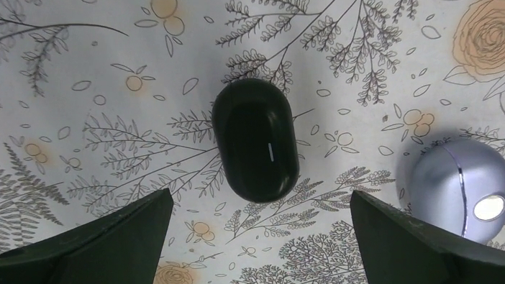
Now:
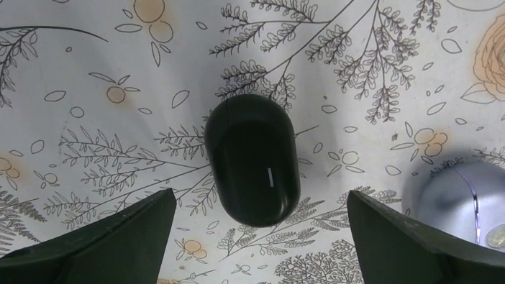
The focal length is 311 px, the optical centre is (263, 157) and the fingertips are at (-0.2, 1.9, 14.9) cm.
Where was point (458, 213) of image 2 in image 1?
[446, 185]
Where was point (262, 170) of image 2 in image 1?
[263, 150]
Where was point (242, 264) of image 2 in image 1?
[247, 247]
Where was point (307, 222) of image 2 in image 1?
[308, 203]
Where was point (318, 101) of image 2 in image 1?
[313, 85]
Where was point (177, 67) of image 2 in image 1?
[187, 57]
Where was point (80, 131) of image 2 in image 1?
[102, 118]
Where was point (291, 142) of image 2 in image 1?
[290, 122]
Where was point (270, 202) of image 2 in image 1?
[272, 181]
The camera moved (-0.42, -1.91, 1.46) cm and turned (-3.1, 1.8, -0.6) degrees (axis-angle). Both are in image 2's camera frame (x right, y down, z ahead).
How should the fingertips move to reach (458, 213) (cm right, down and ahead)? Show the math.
Match in image 1: (446, 185)
Lens distortion: small
Corrected for the turn = (446, 185) rotated by (3.1, -1.8, 0.6) degrees = (432, 170)
Shift in y = 170 - 213 = -43 px
Pixels from centre = 170 - 157 = 13 px
Depth = (focal length · move down - pixels from centre · move ahead) / shift = (311 · (-1.91) - 13 · 1.46) / (-43) = (-594.01 - 18.98) / (-43) = -612.99 / (-43) = 14.3 cm
Right of the camera = (x - centre x) · depth / focal length = (458 - 263) · 14.3 / 311 = 9.0 cm
Down from the camera = (y - centre y) · depth / focal length = (213 - 157) · 14.3 / 311 = 2.6 cm
Offset = (right, down, depth) - fingertips = (9.0, 2.6, 14.3) - (-0.2, 1.9, 14.9) = (9.2, 0.7, -0.6) cm
Is that point where the fingertips would close? no
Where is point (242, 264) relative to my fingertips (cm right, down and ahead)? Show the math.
Match in image 1: (247, 247)
Lens distortion: small
Corrected for the turn = (247, 247) rotated by (3.1, -1.8, 0.6) degrees = (237, 229)
Shift in y = 229 - 264 = -35 px
Pixels from centre = 229 - 157 = 72 px
Depth = (focal length · move down - pixels from centre · move ahead) / shift = (311 · (-1.91) - 72 · 1.46) / (-35) = (-594.01 - 105.12) / (-35) = -699.13 / (-35) = 20.0 cm
Right of the camera = (x - centre x) · depth / focal length = (242 - 263) · 20.0 / 311 = -1.4 cm
Down from the camera = (y - centre y) · depth / focal length = (264 - 157) · 20.0 / 311 = 6.9 cm
Offset = (right, down, depth) - fingertips = (-1.4, 6.9, 20.0) - (-0.2, 1.9, 14.9) = (-1.2, 5.0, 5.1) cm
Is that point where the fingertips would close? no
